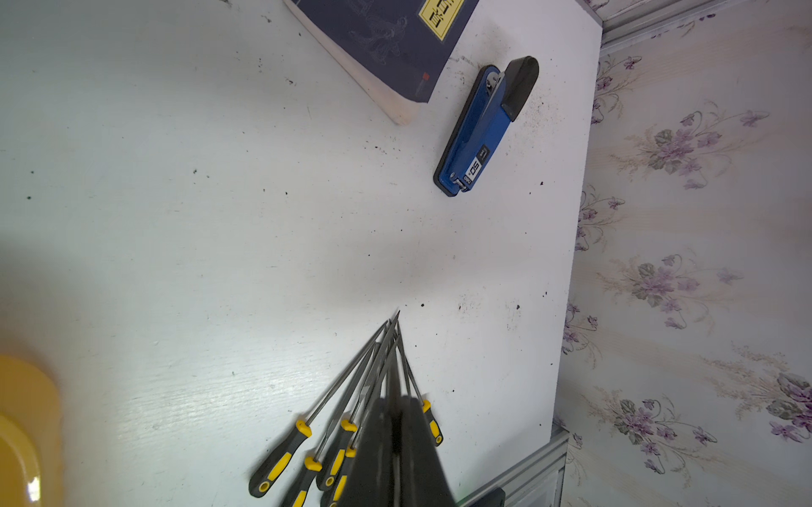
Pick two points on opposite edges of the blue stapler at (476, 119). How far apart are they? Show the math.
Physical size ≈ 5.6 cm
Opposite edges: (461, 112), (504, 133)
Apparent size = √((504 − 461)² + (133 − 112)²) = 48 px
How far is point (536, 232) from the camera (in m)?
0.446
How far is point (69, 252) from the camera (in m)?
0.173
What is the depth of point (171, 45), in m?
0.187
